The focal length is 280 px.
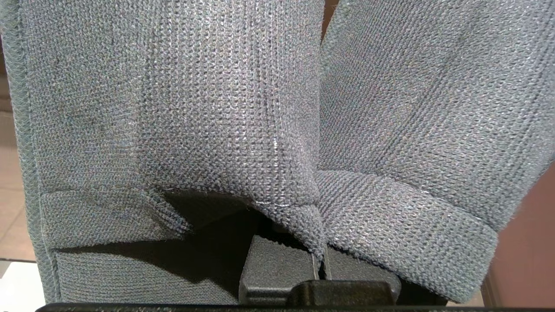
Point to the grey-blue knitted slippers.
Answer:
(173, 108)

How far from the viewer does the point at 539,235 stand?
23.10 inches

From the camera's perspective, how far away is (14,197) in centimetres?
72.1

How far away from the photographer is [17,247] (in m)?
0.66

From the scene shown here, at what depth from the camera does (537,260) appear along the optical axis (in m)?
0.58

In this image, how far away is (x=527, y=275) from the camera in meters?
0.60
